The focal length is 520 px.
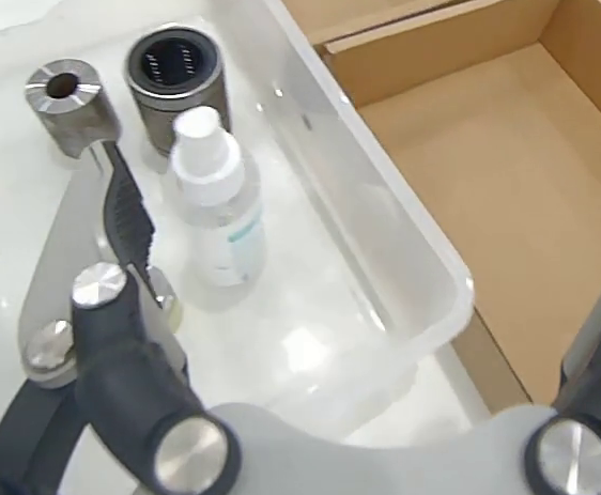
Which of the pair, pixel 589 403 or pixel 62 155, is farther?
pixel 62 155

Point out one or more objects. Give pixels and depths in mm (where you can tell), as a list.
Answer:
- black bearing (178, 77)
- white bottle (214, 195): 221 mm
- steel cylinder (68, 104): 297 mm

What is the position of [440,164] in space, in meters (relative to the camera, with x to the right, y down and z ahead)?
(0.092, -0.054, 0.340)

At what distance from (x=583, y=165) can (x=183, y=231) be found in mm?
274

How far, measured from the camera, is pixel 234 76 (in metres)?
0.364

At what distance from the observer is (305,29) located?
37.9 centimetres

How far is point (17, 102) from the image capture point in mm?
356

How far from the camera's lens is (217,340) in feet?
1.009

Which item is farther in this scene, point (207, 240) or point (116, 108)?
point (116, 108)

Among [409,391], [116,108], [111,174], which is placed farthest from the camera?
[116,108]

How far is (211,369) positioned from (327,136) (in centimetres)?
13.5

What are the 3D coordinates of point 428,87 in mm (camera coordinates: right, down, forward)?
(91, -116, 362)

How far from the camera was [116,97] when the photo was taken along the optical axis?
358mm

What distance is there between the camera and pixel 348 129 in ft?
0.789

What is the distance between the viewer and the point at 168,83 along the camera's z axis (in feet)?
1.037

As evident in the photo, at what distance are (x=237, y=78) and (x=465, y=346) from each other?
23.3 centimetres

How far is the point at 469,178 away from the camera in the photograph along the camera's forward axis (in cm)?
33.6

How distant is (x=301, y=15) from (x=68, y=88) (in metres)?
0.172
